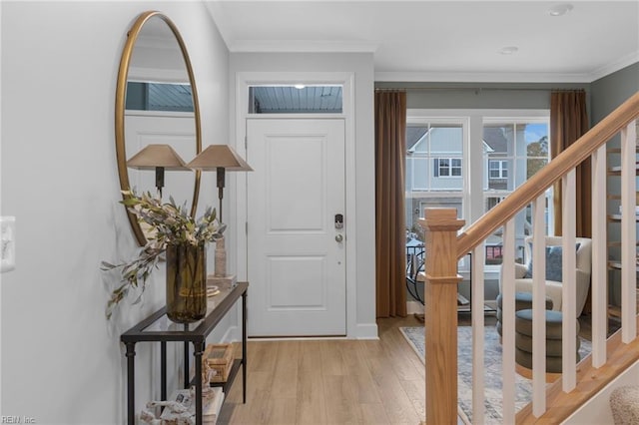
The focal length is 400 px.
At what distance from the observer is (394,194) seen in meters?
4.41

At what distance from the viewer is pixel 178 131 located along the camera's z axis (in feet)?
6.89

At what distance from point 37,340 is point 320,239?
2.81 metres

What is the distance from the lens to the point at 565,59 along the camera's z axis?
13.6ft

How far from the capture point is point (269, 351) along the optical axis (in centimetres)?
339

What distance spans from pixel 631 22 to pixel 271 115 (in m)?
3.15

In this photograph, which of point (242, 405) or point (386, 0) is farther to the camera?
point (386, 0)

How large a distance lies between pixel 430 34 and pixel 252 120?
69.7 inches

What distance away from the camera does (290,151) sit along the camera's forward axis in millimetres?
3723

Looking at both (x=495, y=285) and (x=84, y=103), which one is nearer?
(x=84, y=103)

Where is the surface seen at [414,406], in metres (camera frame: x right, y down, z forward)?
(0.58, 1.17, 2.43)

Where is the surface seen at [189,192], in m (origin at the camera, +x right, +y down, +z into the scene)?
(-0.75, -0.12, 2.31)

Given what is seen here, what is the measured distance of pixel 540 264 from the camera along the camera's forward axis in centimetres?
136

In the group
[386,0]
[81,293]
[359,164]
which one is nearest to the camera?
[81,293]

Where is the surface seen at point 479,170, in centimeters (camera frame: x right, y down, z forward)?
(186, -49, 465)

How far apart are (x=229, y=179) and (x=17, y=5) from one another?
8.51 feet

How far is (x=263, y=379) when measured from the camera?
2814 millimetres

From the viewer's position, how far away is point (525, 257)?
4.62 m

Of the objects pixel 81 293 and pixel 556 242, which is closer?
pixel 81 293

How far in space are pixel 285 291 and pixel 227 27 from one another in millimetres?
2352

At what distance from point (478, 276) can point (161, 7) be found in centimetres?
189

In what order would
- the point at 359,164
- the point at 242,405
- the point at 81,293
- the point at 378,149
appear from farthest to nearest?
the point at 378,149 → the point at 359,164 → the point at 242,405 → the point at 81,293

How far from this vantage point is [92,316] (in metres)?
1.30
